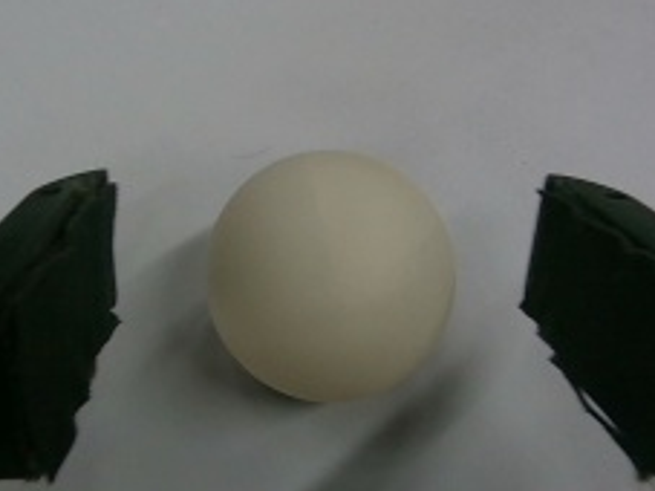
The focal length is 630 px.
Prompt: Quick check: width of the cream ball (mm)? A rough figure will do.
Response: 37 mm

